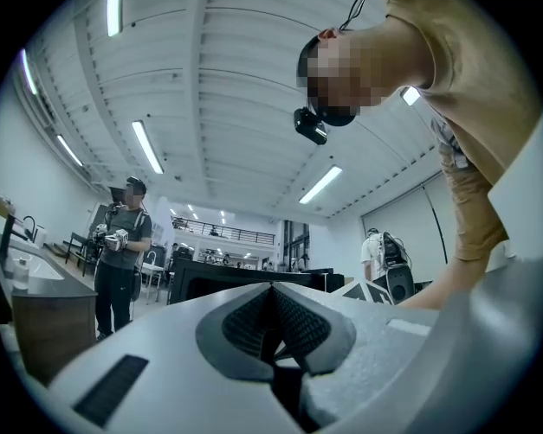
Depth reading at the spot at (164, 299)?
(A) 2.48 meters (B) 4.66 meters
(A) 2.48 meters
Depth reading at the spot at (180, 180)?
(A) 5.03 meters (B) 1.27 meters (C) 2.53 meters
(C) 2.53 meters
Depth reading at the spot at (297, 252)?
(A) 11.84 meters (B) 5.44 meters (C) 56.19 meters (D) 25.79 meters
(B) 5.44 meters
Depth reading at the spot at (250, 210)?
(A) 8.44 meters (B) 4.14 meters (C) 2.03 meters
(B) 4.14 meters
